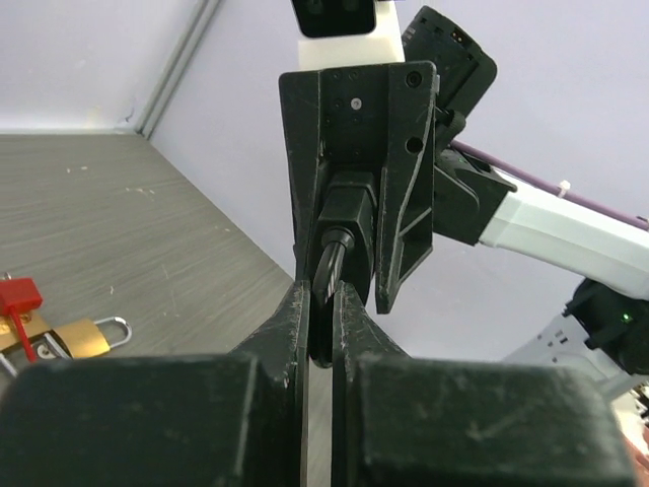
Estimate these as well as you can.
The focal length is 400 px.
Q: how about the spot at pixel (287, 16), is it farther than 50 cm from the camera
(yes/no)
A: Yes
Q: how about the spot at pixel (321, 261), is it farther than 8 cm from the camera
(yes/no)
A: Yes
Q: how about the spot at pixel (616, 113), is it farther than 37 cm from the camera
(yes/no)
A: Yes
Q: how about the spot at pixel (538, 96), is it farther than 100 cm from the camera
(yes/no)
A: No
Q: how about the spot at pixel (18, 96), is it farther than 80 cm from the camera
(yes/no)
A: No
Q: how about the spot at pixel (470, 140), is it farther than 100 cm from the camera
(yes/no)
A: No
